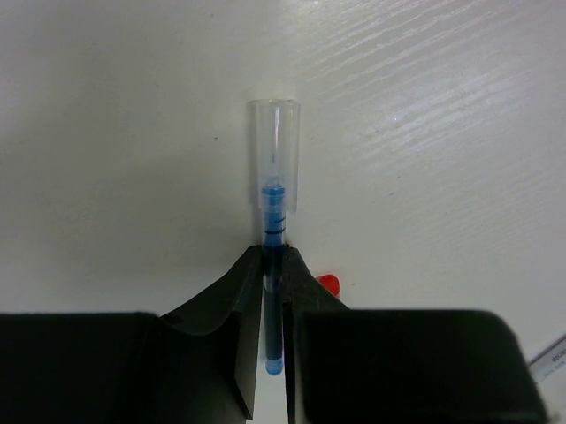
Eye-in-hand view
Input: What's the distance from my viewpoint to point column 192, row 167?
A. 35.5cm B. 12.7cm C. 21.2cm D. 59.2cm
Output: B.
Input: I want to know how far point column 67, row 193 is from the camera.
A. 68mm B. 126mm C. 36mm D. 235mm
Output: B.
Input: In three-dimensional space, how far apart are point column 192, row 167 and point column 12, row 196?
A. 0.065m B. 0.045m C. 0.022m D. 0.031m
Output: A.
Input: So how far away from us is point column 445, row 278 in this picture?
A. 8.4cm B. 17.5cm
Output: B.
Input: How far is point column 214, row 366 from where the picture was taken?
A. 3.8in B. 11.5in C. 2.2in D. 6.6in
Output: C.
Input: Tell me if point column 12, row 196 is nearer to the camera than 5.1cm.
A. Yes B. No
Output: B.
